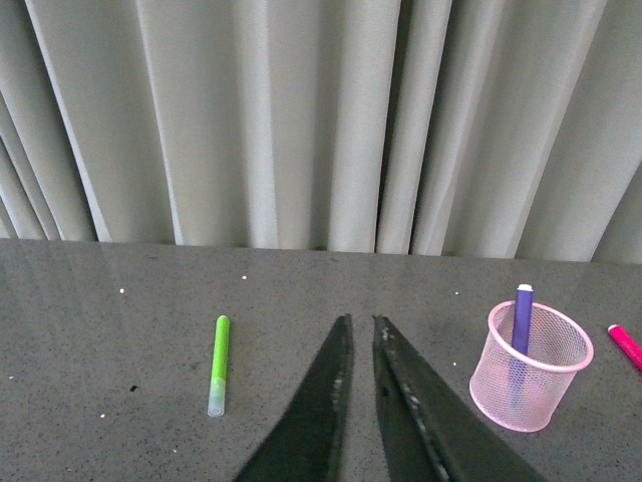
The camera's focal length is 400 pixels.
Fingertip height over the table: 27 centimetres
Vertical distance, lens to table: 34 centimetres
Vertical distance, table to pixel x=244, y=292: 0 centimetres
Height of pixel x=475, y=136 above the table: 20 centimetres
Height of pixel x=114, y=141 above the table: 17 centimetres
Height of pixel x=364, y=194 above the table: 11 centimetres
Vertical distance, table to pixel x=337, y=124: 21 centimetres
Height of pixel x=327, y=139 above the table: 18 centimetres
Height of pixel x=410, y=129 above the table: 21 centimetres
